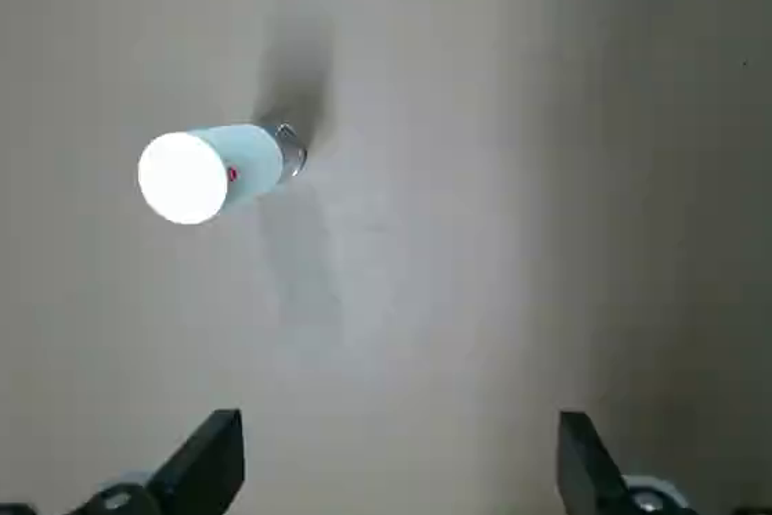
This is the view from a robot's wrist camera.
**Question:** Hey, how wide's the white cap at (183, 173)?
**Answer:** 6 cm

